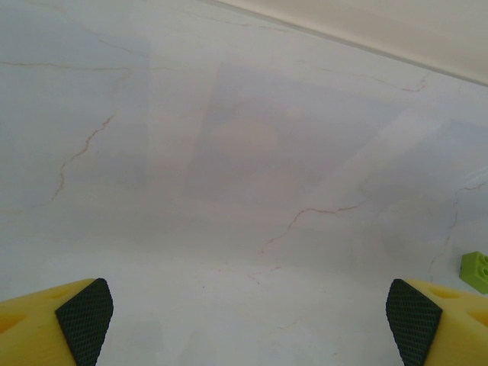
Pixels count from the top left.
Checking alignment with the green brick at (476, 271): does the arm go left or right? right
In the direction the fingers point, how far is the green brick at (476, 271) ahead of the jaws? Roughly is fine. ~18 cm
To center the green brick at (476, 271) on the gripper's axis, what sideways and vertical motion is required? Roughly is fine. right 24 cm, then down 15 cm
